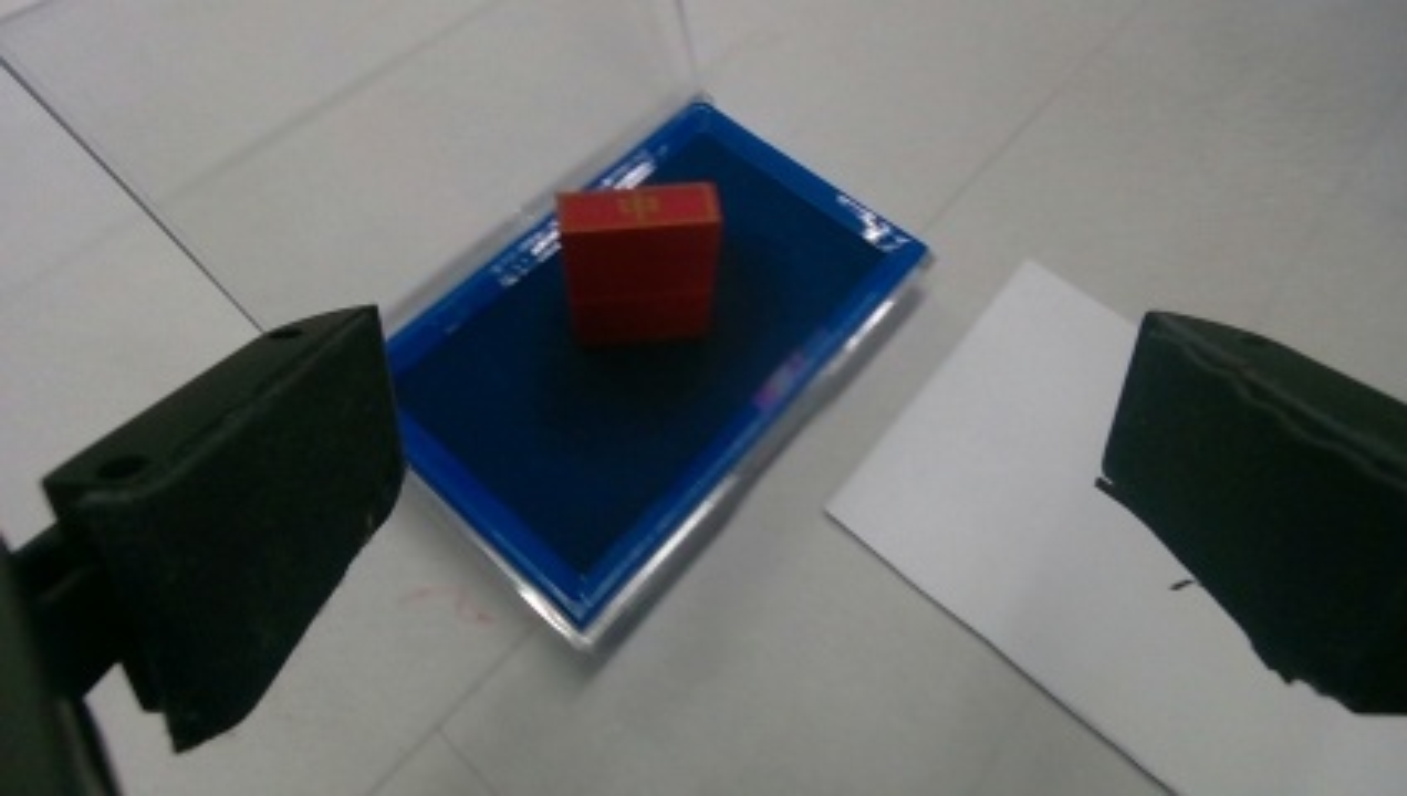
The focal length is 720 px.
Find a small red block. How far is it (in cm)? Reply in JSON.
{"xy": [642, 260], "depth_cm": 15.5}
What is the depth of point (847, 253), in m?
0.195
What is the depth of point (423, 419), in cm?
16.6
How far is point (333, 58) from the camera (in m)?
0.238
